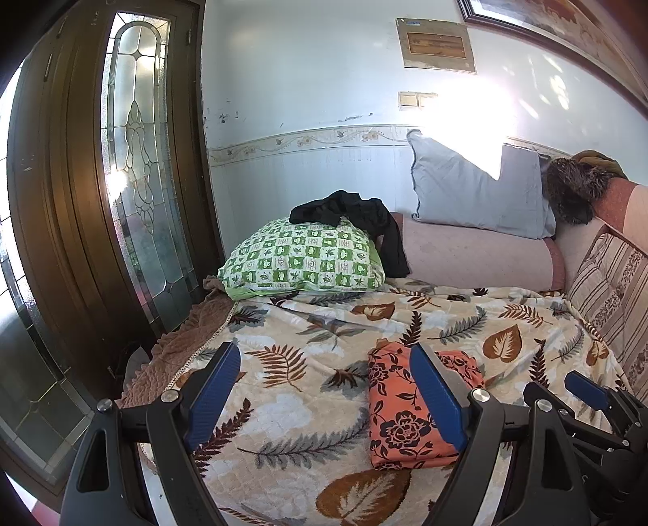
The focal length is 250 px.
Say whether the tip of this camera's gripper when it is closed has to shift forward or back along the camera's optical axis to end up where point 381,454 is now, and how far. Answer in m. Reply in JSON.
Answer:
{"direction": "forward", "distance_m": 0.167}

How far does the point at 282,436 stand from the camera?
0.37 meters

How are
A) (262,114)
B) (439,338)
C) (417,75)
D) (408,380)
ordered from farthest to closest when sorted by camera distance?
(262,114)
(417,75)
(439,338)
(408,380)

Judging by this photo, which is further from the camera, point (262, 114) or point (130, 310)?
point (262, 114)

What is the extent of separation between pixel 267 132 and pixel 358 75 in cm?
51.1

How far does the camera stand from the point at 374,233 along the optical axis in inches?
34.04

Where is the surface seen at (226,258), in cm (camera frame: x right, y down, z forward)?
(-55.3, -10.7, 133.7)

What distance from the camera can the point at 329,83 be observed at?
852 mm

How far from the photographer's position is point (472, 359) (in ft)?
1.55

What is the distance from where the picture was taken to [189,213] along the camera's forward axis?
3.454ft

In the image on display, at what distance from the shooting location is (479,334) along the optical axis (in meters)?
0.58

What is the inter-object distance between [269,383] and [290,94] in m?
1.16

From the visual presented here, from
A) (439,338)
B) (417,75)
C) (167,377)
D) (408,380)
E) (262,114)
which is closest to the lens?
(408,380)

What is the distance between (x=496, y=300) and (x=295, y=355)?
2.180ft

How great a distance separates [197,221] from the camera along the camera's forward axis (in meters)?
1.11

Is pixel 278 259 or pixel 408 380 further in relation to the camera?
pixel 278 259

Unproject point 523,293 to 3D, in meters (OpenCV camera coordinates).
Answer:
(0.718, 0.056, 0.670)

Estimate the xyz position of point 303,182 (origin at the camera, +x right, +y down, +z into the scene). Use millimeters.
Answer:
(-93, -443, 1095)

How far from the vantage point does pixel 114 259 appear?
0.68 metres

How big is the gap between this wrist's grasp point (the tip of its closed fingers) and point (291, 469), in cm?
33.9

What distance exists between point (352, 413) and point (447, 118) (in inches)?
42.11

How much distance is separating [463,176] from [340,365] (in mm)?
788

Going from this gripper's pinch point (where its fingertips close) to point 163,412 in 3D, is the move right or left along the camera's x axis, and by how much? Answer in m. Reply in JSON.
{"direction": "left", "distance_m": 0.052}

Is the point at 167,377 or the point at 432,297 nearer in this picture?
the point at 167,377

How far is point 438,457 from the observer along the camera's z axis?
28.7 cm

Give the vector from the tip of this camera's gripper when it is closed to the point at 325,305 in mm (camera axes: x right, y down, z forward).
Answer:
(9, 49, 611)

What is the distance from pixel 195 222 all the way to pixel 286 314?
2.514ft
